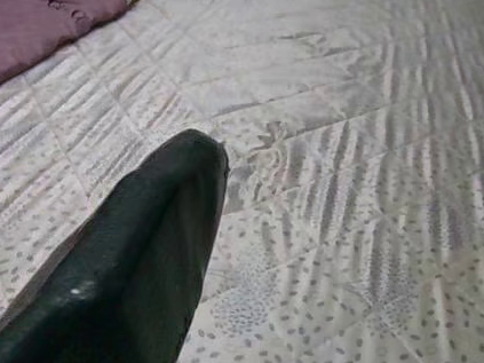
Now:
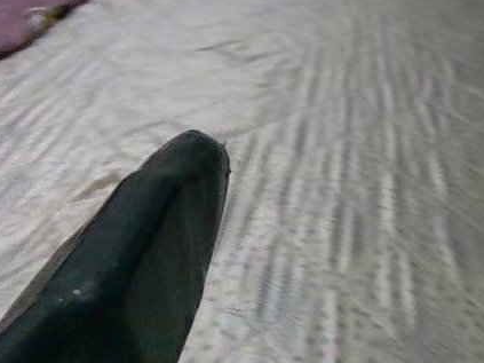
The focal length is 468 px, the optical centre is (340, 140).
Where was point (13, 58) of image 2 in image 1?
[107, 29]
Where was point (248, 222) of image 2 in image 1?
[351, 208]
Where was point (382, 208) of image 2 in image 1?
[473, 207]
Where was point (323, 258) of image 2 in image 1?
[424, 247]
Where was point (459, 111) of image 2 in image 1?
out of view
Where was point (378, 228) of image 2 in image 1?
[472, 225]
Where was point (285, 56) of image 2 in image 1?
[364, 52]
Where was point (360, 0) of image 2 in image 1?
[429, 5]
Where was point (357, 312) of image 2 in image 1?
[463, 301]
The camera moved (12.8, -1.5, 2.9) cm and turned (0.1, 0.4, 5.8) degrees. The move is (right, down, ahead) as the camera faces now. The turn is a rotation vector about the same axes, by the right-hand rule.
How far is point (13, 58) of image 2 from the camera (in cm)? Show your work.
In image 1: (107, 29)
Lens distortion: small
Without the rotation = (107, 29) rotated by (-0.1, -0.4, -5.8) degrees = (93, 54)
Disparity in x = 93 - 13 = 80 px
Pixels from centre = 93 - 340 = -247 px
Depth = (focal length * move right - pixels from centre * move ahead) / disparity = (468 * 12.8 - (-247) * 2.9) / 80 = (5990.4 - (-716.3)) / 80 = 6706.7 / 80 = 83.8 cm
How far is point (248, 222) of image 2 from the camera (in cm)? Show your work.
In image 1: (351, 208)
Lens distortion: small
Without the rotation = (351, 208) rotated by (-0.1, -0.4, -5.8) degrees = (355, 208)
Disparity in x = 355 - 248 = 107 px
Pixels from centre = 355 - 340 = 15 px
Depth = (focal length * move right - pixels from centre * move ahead) / disparity = (468 * 12.8 - 15 * 2.9) / 107 = (5990.4 - 43.5) / 107 = 5946.9 / 107 = 55.6 cm
